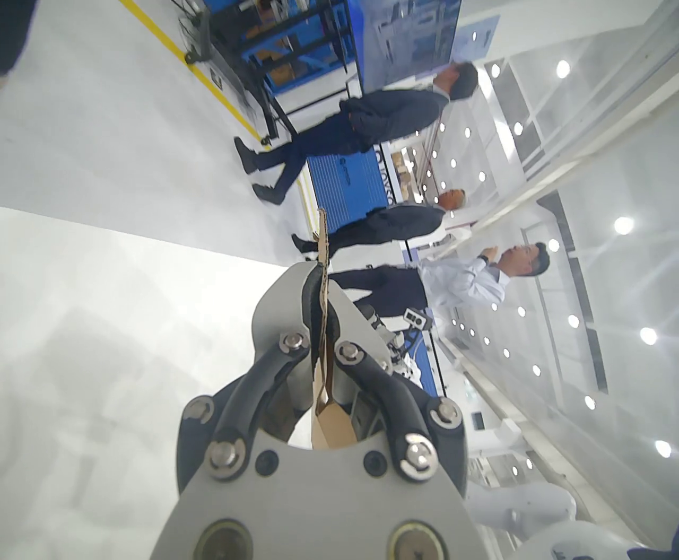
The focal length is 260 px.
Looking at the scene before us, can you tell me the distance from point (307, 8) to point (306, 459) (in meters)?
2.780

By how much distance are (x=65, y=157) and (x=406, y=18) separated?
2394 mm

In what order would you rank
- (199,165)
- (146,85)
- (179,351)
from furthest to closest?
(199,165) → (146,85) → (179,351)

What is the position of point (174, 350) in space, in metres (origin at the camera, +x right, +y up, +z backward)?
(-0.180, -0.079, -0.300)

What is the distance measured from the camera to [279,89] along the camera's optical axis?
2.744 m

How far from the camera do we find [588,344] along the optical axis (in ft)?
12.063

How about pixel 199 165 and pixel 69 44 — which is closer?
pixel 69 44

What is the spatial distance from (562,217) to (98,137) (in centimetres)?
543.5

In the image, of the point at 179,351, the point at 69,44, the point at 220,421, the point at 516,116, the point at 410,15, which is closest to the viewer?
the point at 220,421

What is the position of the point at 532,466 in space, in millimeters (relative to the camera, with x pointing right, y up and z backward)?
(3908, -3428, -4416)

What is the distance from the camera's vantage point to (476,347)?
6369 millimetres

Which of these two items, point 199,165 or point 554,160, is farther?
point 554,160

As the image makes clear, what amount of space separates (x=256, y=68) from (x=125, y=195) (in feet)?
6.355

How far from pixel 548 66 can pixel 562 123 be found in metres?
0.739

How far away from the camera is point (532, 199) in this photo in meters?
4.259

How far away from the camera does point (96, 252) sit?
234mm

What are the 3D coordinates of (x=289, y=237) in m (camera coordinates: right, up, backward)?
(-0.351, 0.479, -2.588)

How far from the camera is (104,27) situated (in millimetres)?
947

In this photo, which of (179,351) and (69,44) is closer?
(179,351)

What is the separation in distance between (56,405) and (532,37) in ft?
13.689

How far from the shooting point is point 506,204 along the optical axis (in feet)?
14.327

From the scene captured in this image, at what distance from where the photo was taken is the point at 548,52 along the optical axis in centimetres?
284.3

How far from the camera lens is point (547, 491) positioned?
0.505m
